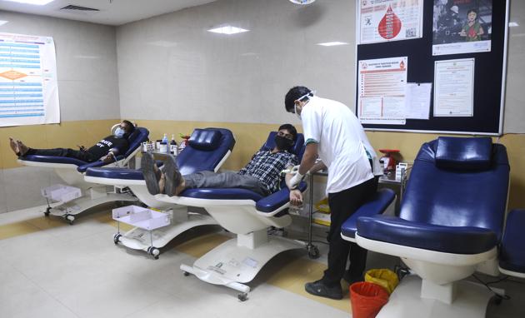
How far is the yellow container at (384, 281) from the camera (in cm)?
236.1
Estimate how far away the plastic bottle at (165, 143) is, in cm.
433.6
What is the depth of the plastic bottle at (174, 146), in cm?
423.0
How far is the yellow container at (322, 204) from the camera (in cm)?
330.5
